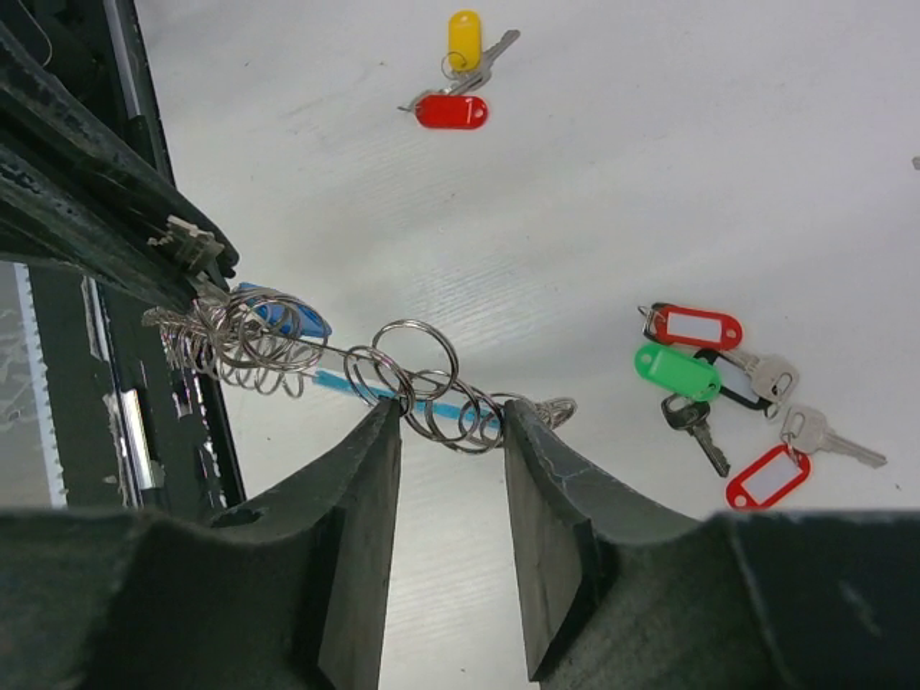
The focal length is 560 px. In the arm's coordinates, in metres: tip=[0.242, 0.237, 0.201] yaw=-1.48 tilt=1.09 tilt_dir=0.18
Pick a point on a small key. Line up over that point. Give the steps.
Small key: at (807, 431)
Going straight down, the gripper lands at: (512, 434)
Gap right in the picture ≈ 0.161 m
Gap up in the picture ≈ -0.001 m
Picture right, in the arm's axes = (cos(yaw), sin(yaw)) = (cos(-1.48), sin(-1.48)) = (0.091, -0.996)
Picture up, in the arm's axes = (-sin(yaw), cos(yaw)) = (0.996, 0.091)
Move = gap right × picture right + gap up × picture up = 0.161 × (0.091, -0.996) + (-0.001) × (0.996, 0.091) = (0.014, -0.160) m
New position = tip + move = (0.242, 0.237) + (0.014, -0.160) = (0.256, 0.077) m
Distance to move = √(0.014² + (-0.160)²) = 0.161 m
Already lined up (within 0.02 m)? 0.161 ≥ 0.02, so no
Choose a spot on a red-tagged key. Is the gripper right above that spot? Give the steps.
Red-tagged key: at (778, 473)
Going straight down, the gripper lands at: (512, 434)
Gap right in the picture ≈ 0.144 m
Gap up in the picture ≈ -0.023 m
Picture right, in the arm's axes = (cos(yaw), sin(yaw)) = (cos(-1.48), sin(-1.48)) = (0.091, -0.996)
Picture up, in the arm's axes = (-sin(yaw), cos(yaw)) = (0.996, 0.091)
Move = gap right × picture right + gap up × picture up = 0.144 × (0.091, -0.996) + (-0.023) × (0.996, 0.091) = (-0.010, -0.146) m
New position = tip + move = (0.242, 0.237) + (-0.010, -0.146) = (0.232, 0.091) m
Distance to move = √((-0.010)² + (-0.146)²) = 0.146 m
Lined up (within 0.02 m)? 0.146 ≥ 0.02, so no
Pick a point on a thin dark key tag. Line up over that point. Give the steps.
Thin dark key tag: at (736, 381)
Going straight down, the gripper lands at: (512, 434)
Gap right in the picture ≈ 0.127 m
Gap up in the picture ≈ 0.028 m
Picture right, in the arm's axes = (cos(yaw), sin(yaw)) = (cos(-1.48), sin(-1.48)) = (0.091, -0.996)
Picture up, in the arm's axes = (-sin(yaw), cos(yaw)) = (0.996, 0.091)
Move = gap right × picture right + gap up × picture up = 0.127 × (0.091, -0.996) + 0.028 × (0.996, 0.091) = (0.039, -0.124) m
New position = tip + move = (0.242, 0.237) + (0.039, -0.124) = (0.281, 0.113) m
Distance to move = √(0.039² + (-0.124)²) = 0.130 m
Already lined up (within 0.02 m)? 0.130 ≥ 0.02, so no
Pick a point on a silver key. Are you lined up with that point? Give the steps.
Silver key: at (774, 377)
Going straight down, the gripper lands at: (512, 434)
Gap right in the picture ≈ 0.146 m
Gap up in the picture ≈ 0.030 m
Picture right, in the arm's axes = (cos(yaw), sin(yaw)) = (cos(-1.48), sin(-1.48)) = (0.091, -0.996)
Picture up, in the arm's axes = (-sin(yaw), cos(yaw)) = (0.996, 0.091)
Move = gap right × picture right + gap up × picture up = 0.146 × (0.091, -0.996) + 0.030 × (0.996, 0.091) = (0.043, -0.143) m
New position = tip + move = (0.242, 0.237) + (0.043, -0.143) = (0.285, 0.094) m
Distance to move = √(0.043² + (-0.143)²) = 0.149 m
Lined up (within 0.02 m)? 0.149 ≥ 0.02, so no
